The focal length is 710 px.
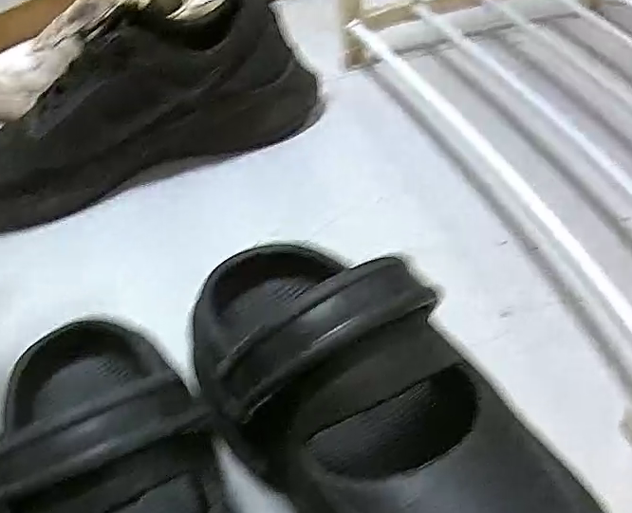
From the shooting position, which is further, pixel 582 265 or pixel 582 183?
pixel 582 183

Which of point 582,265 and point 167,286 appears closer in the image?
point 582,265

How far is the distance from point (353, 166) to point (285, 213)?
0.07 m

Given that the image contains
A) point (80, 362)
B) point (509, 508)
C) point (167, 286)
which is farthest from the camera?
point (167, 286)

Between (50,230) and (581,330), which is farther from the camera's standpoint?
(50,230)

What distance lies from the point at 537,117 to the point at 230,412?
1.185 ft

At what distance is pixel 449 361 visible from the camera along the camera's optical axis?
25.5cm

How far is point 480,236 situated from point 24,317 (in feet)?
0.95

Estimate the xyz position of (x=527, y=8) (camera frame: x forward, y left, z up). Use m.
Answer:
(0.644, -0.209, 0.247)

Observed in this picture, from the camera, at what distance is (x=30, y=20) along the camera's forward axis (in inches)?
25.70

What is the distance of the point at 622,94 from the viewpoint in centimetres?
45.3

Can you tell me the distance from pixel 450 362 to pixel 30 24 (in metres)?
0.59

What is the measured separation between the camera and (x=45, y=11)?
0.66 metres

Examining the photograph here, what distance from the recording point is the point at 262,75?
1.622 feet

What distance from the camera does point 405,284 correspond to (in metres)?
0.25

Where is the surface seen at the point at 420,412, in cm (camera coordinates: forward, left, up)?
(25.1, -3.9, -5.6)

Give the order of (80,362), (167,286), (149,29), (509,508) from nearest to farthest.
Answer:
(509,508)
(80,362)
(167,286)
(149,29)

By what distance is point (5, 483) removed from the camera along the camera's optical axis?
0.730 feet

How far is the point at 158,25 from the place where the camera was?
507 mm

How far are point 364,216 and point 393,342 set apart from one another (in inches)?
8.55

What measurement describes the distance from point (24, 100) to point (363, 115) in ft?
1.04

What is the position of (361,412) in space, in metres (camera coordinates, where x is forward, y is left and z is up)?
(0.236, -0.016, -0.052)

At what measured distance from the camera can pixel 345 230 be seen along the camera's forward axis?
1.450 feet
